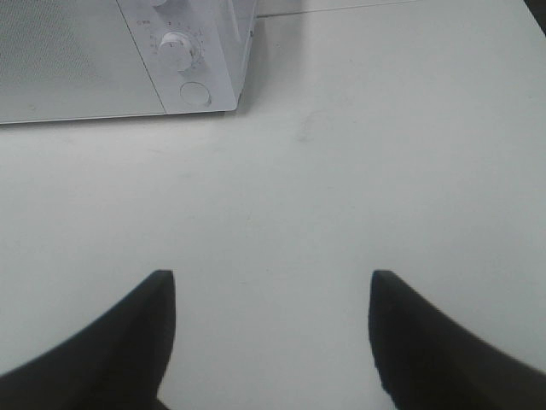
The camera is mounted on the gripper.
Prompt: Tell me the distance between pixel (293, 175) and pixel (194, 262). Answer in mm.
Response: 144 millimetres

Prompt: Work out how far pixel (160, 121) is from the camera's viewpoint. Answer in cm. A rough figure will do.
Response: 57 centimetres

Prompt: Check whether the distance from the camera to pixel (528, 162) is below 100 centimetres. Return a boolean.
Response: true

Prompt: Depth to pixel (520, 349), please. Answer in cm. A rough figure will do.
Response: 33 centimetres

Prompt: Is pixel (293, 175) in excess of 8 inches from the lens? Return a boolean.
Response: true

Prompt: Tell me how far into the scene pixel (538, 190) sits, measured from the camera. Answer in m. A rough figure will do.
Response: 0.42 metres

